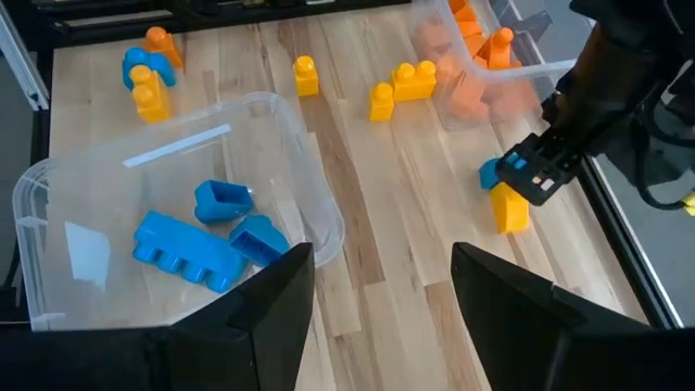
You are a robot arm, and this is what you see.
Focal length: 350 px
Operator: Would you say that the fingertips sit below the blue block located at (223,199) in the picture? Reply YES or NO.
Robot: YES.
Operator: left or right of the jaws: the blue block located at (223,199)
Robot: left
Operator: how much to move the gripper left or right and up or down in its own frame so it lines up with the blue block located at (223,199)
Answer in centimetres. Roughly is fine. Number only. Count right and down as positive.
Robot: (-17, 10)
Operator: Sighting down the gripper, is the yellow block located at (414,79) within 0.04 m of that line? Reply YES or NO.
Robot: NO.
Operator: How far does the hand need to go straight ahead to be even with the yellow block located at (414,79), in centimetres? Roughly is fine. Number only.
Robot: 44
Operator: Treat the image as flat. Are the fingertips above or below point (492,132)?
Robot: Below.
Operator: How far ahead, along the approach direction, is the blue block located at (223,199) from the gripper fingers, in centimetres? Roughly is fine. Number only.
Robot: 31
